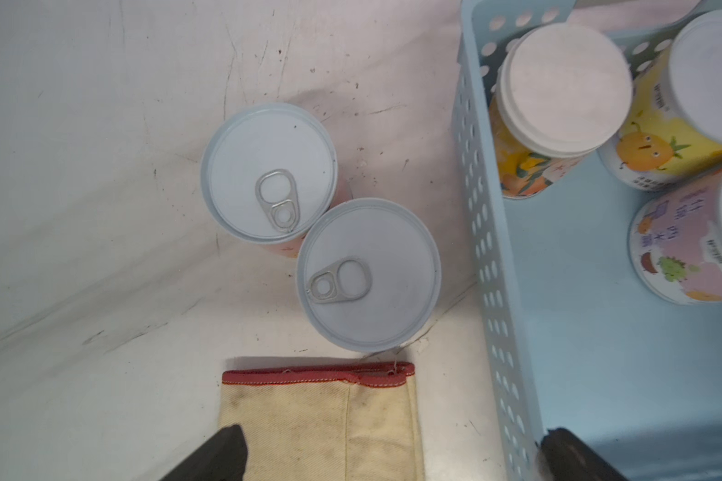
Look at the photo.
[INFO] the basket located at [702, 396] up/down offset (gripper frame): down: 75 mm
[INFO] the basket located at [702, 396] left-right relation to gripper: right
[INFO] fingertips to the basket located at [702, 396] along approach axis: 86 mm
